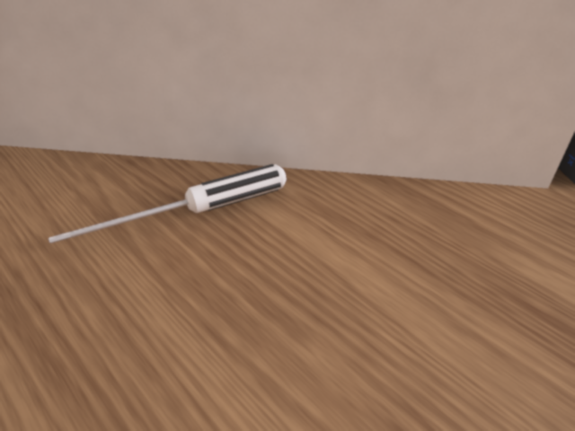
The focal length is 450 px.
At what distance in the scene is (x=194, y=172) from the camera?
284 mm

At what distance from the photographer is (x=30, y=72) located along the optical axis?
271 mm

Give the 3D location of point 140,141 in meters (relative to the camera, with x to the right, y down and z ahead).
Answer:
(-0.096, -0.048, 0.292)

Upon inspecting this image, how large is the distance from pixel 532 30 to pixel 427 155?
8.3 centimetres

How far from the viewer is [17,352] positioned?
7.24 inches

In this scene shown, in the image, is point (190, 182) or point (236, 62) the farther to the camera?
point (190, 182)

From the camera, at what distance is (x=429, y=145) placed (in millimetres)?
265

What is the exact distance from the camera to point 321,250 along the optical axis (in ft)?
0.75

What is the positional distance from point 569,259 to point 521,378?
3.25 inches

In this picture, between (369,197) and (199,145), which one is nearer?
(369,197)

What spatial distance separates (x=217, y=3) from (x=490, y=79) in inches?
5.80

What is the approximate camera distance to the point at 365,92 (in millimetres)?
249

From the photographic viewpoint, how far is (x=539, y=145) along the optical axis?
0.26 metres

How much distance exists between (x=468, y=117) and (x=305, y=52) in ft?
0.32

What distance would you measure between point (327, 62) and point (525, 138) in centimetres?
12.0

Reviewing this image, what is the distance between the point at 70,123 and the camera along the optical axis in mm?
290

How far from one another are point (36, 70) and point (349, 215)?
206 mm

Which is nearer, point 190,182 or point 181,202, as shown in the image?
point 181,202

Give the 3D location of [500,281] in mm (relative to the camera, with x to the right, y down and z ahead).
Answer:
(102, 32, 214)

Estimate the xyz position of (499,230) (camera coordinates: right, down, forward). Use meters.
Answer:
(0.114, 0.008, 0.242)

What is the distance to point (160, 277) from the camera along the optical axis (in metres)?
0.21
